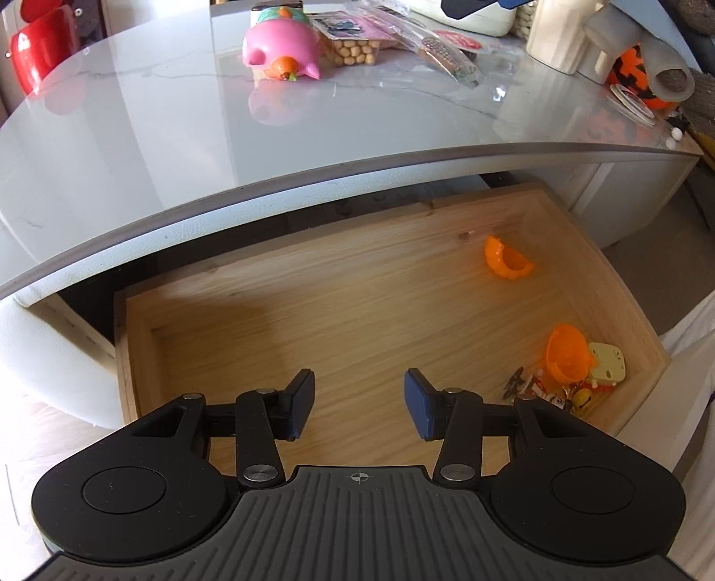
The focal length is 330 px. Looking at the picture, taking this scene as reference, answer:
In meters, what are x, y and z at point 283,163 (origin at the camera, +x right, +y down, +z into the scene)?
(-0.028, -0.050, 0.119)

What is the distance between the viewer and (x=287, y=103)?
0.478ft

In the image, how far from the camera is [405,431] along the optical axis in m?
0.23

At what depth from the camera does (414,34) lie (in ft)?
0.61

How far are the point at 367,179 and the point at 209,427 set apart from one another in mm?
108

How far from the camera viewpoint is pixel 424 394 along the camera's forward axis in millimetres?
103

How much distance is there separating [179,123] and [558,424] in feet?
0.64

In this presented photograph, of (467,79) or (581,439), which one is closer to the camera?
(581,439)

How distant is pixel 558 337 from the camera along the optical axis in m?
0.25

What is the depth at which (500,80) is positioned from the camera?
20.5cm

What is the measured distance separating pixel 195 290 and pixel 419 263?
7.26 inches

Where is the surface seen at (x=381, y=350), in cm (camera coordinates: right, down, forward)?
(2.0, 4.1, 25.3)

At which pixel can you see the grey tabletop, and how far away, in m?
(179,148), 0.122 m

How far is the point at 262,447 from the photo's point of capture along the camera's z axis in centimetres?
7.0

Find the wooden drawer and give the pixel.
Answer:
(313,309)

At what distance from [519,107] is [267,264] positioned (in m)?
0.20

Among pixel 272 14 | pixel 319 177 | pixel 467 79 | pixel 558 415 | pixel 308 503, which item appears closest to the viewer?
pixel 308 503

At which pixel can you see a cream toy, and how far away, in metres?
(606, 364), 0.225 metres

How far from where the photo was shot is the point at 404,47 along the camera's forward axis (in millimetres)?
197

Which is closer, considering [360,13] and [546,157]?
[546,157]
